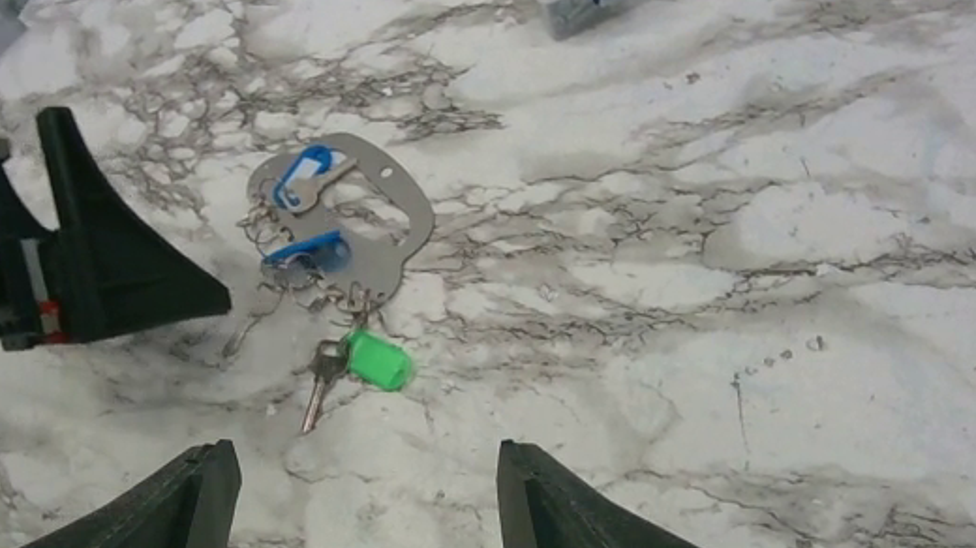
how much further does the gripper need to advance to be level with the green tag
~16.8 cm
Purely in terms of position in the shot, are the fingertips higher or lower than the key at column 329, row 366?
lower
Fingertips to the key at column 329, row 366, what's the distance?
~25.3 cm
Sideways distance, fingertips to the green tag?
right 0.2 cm
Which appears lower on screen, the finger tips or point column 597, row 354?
the finger tips
